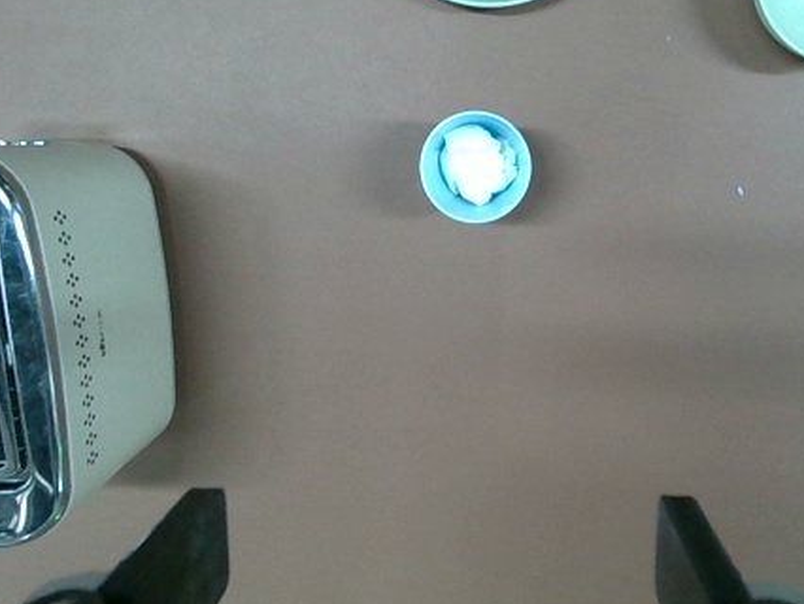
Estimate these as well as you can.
Q: Along the tool's pointing axis, how far past the tip is the sky-blue cup at [448, 202] (cm)? Just the number.
A: 38.9
Q: Along the gripper frame's vertical axis, how far is the sky-blue cup at [448, 202] from where the gripper points (cm)?
A: 7.0 up
